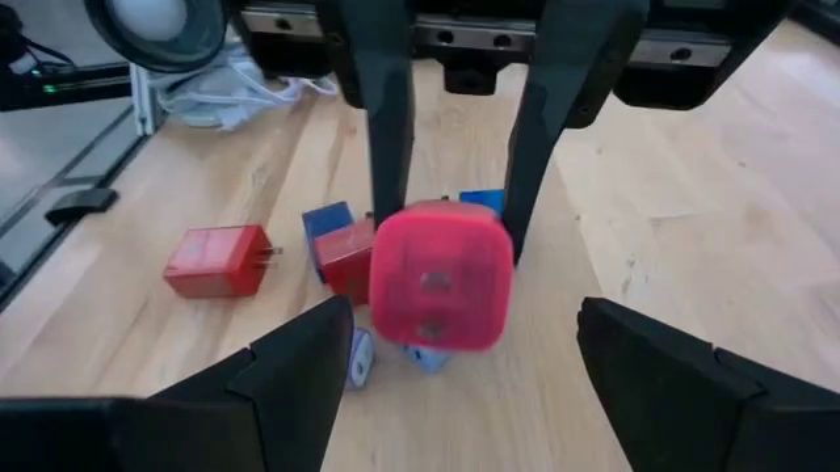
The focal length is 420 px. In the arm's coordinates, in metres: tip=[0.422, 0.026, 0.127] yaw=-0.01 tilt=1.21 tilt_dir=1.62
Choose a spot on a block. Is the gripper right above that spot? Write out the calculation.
Block: pixel (437, 274)
Going straight down, the gripper lands at: (462, 308)
Error right in the picture ~ -0.005 m
Error up in the picture ~ 0.000 m
Picture right, in the arm's axes = (cos(yaw), sin(yaw)) = (cos(-0.01), sin(-0.01)) = (1.000, -0.010)
Picture up, in the arm's axes = (-sin(yaw), cos(yaw)) = (0.010, 1.000)
Move = error right * picture right + error up * picture up = -0.005 * (1.000, -0.010) + 0.000 * (0.010, 1.000) = (-0.005, 0.000) m
Goal = tip + move = (0.422, 0.026) + (-0.005, 0.000) = (0.417, 0.026) m
Length of the move = sqrt((-0.005)**2 + 0.000**2) = 0.005 m
Lined up (within 0.02 m)? 0.005 < 0.02, so yes
